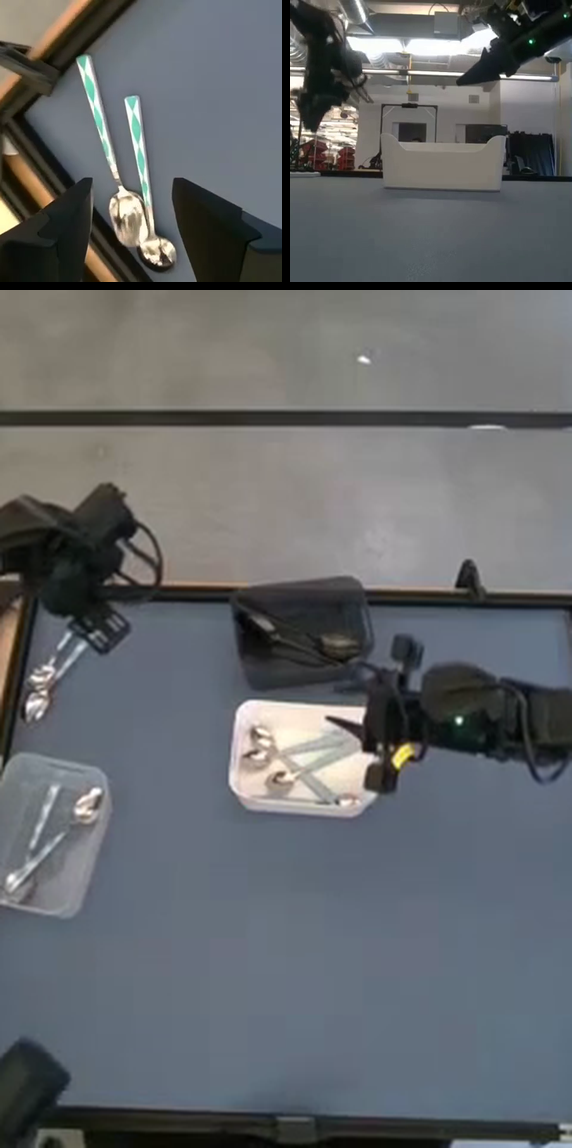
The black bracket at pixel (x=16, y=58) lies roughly 0.16 meters from the fingertips.
